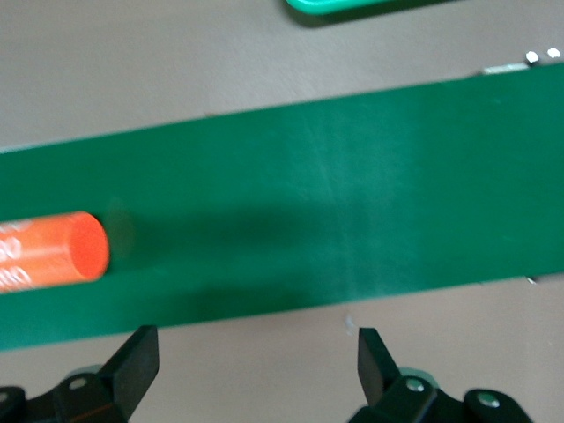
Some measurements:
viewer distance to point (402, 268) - 24.9cm
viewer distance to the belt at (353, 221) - 24.3cm
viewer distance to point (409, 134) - 23.2cm
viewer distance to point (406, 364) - 34.5cm
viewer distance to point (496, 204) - 24.1cm
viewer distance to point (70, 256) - 21.8cm
